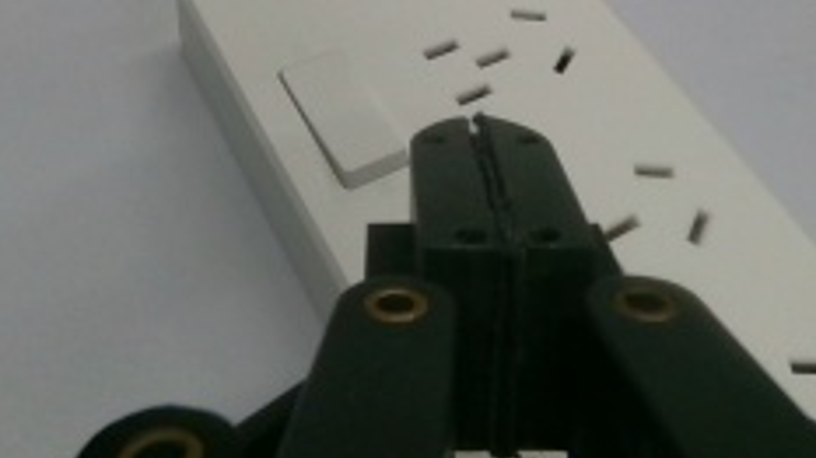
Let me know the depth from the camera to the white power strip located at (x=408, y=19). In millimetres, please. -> Around 162 mm.
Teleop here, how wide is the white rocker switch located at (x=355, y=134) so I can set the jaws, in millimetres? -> Somewhere near 15 mm.
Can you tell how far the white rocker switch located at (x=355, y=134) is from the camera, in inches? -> Its depth is about 5.6 in.
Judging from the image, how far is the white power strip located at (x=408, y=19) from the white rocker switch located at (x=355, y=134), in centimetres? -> I get 3.3 cm.
